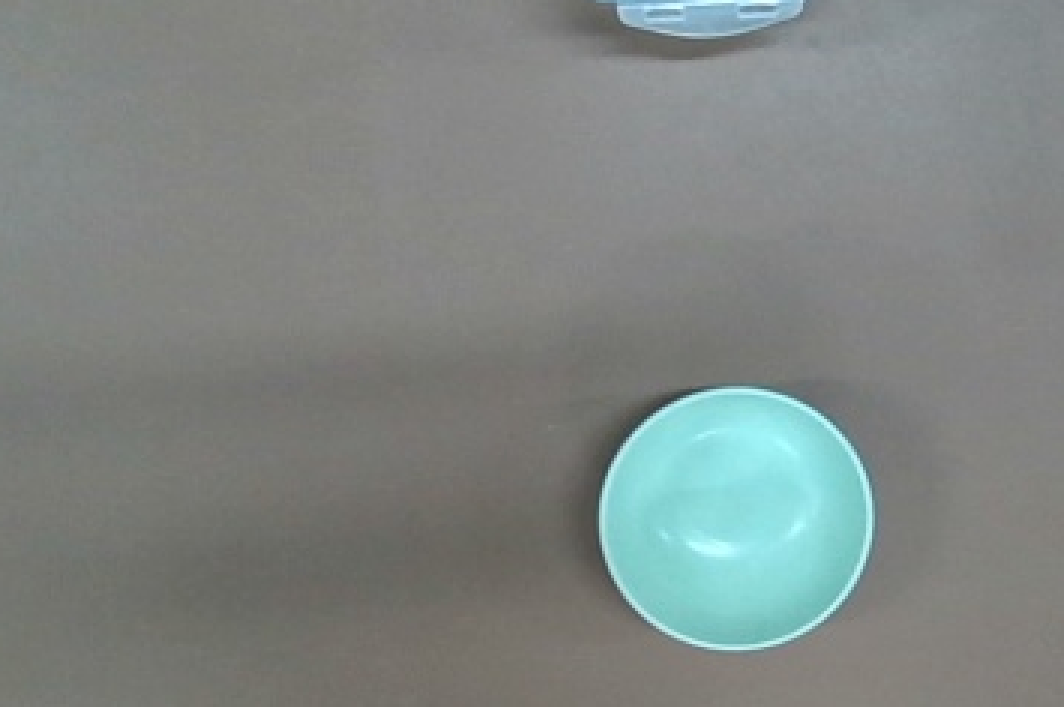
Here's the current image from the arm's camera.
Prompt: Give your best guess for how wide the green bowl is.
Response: It measures about 5.4 in.

